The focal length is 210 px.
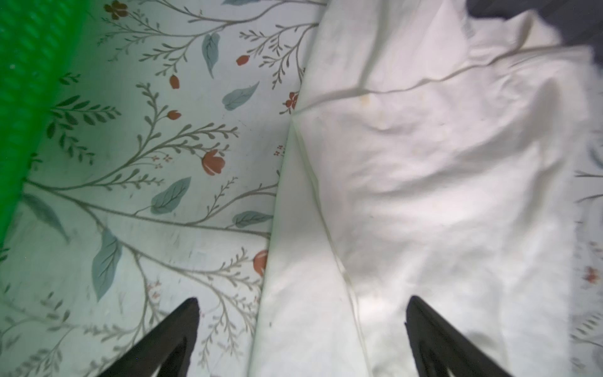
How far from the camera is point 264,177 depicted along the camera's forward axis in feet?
0.505

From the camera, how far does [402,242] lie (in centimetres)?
15.7

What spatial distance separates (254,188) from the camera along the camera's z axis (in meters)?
0.152

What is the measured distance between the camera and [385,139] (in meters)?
0.166

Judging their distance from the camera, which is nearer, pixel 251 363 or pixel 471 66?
pixel 251 363

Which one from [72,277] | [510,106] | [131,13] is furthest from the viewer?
[510,106]

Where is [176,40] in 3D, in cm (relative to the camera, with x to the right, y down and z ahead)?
(-9.3, -10.4, 15.8)

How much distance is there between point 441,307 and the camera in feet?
0.506

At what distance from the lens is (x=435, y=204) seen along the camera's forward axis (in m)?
0.164

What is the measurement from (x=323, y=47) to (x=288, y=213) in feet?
0.420

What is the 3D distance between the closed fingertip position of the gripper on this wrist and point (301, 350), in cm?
6.9

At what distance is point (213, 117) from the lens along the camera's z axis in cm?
15.4

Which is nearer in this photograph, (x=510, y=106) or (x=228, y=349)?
(x=228, y=349)

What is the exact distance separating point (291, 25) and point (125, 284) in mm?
211

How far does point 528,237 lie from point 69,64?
1.188 ft

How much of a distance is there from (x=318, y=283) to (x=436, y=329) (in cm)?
8.4

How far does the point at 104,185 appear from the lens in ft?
0.458

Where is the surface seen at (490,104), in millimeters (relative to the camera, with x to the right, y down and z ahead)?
(163, -68, 182)

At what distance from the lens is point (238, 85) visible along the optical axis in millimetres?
160

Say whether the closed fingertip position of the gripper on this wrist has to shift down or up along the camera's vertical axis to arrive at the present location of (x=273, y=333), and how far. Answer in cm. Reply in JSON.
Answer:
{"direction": "down", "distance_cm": 3.9}

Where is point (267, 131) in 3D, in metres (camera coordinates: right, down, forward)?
(-0.025, -0.040, 0.158)

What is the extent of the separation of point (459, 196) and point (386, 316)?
103 millimetres

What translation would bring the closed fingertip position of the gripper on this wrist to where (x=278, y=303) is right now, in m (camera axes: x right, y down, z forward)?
(-0.015, 0.022, 0.050)

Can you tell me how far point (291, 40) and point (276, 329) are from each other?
0.201m

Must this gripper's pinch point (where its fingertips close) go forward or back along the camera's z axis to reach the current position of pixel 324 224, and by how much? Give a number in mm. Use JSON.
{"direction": "forward", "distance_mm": 60}

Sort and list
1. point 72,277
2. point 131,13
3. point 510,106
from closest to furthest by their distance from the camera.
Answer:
point 72,277, point 131,13, point 510,106

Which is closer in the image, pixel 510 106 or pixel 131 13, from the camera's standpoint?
pixel 131 13
